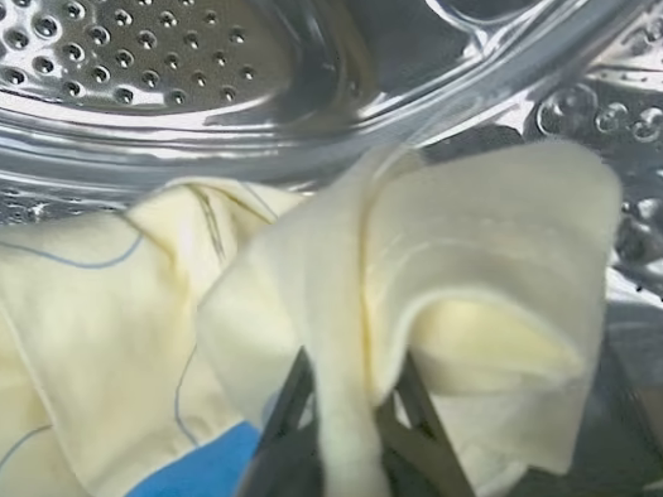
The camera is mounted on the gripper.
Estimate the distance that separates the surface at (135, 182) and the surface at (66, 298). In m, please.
0.150 m.
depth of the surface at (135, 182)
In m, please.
0.318 m.
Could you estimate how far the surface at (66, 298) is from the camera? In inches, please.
7.0 in.
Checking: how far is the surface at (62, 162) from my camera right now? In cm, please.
31.2 cm.
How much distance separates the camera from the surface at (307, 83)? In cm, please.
30.3 cm.
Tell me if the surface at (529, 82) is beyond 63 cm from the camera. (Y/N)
N.
